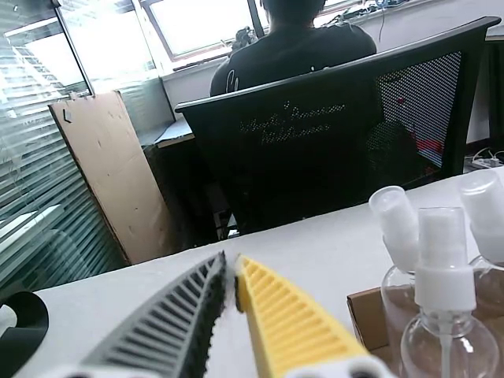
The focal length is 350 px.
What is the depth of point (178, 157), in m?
1.74
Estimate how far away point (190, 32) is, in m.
2.01
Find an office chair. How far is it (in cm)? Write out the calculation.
Position in the image: (339, 134)
Endpoints: (212, 170), (474, 95)
Span in pixels = √((474 - 212)² + (170 - 95)²) = 273 px
True span ≈ 44.8 cm
Distance from the camera = focal length × true span / span in pixels = 350 × 44.8 / 273 = 57.4 cm
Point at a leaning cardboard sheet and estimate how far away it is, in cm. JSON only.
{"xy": [111, 174], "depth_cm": 111.2}
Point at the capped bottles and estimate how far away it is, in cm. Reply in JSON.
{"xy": [441, 276], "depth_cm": 15.5}
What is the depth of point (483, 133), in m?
2.09
